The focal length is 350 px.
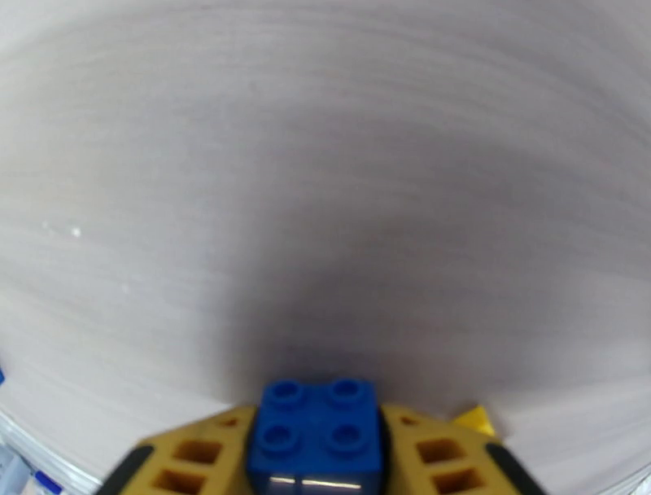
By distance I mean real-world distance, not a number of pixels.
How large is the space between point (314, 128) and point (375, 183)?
0.69 inches

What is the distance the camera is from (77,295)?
0.089 meters

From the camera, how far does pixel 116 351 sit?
3.75 inches

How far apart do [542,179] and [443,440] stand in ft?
0.220

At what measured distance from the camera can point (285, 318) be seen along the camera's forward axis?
0.278 feet

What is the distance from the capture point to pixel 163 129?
7.0 cm

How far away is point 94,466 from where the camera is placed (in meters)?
0.139

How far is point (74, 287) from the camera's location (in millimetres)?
88

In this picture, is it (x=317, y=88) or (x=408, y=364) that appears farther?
(x=408, y=364)

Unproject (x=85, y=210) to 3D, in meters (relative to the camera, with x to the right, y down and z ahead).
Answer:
(-0.068, -0.011, 0.078)

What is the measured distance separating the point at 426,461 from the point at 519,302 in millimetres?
48

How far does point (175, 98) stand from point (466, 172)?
0.224 feet

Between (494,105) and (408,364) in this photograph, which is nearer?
(494,105)

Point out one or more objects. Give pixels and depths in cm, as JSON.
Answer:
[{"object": "blue brick", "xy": [316, 431], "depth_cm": 7.3}]

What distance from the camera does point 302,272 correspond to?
0.263 feet

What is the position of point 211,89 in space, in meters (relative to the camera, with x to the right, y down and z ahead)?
(-0.025, -0.036, 0.066)

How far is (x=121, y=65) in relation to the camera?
6.4cm
